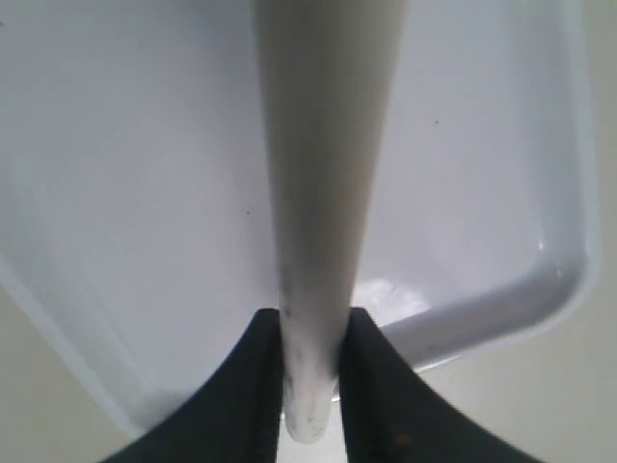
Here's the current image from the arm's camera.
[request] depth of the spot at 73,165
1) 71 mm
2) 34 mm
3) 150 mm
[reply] 3) 150 mm
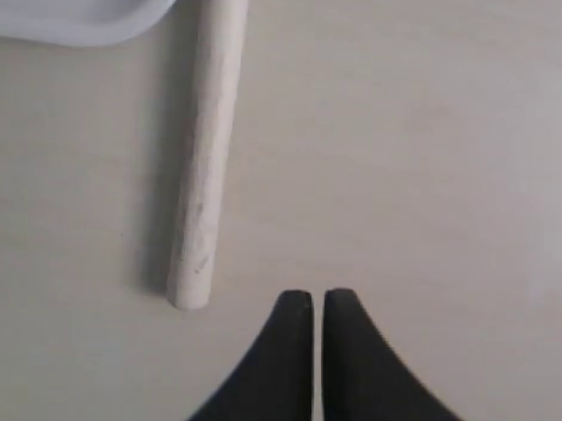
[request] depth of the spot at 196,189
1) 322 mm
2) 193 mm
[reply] 2) 193 mm
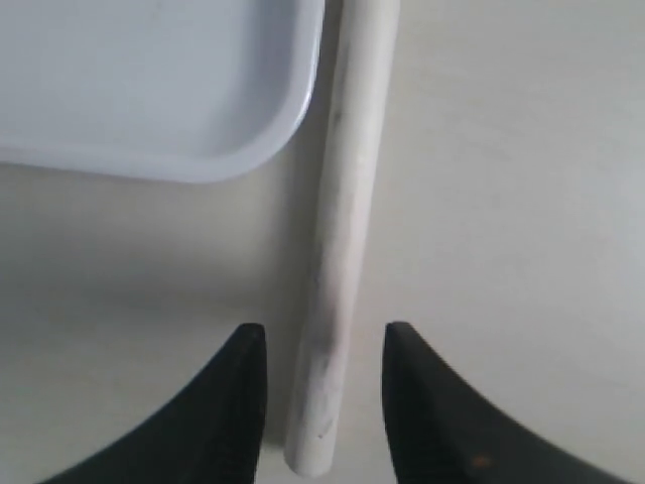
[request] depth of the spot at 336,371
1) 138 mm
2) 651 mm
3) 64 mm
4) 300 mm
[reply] 1) 138 mm
